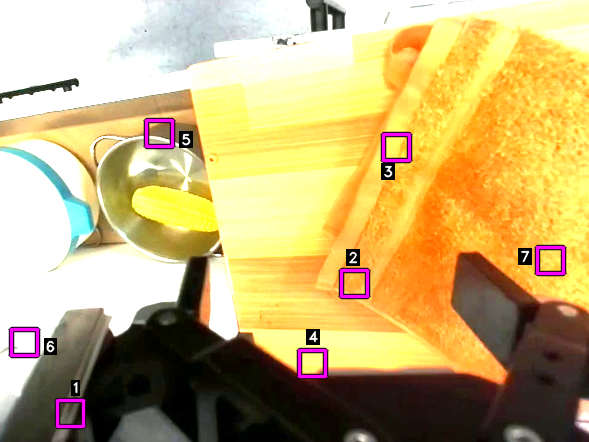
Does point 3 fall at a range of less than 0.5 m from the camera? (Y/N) Y
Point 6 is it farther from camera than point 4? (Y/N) Y
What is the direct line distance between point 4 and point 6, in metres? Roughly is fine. Approximately 0.28 m.
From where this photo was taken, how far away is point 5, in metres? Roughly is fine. Close to 0.36 m.
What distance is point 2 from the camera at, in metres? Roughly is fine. Close to 0.29 m.
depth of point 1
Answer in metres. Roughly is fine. Around 0.08 m.
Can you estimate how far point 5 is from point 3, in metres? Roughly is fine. It comes to 0.19 m.
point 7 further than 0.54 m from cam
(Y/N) N
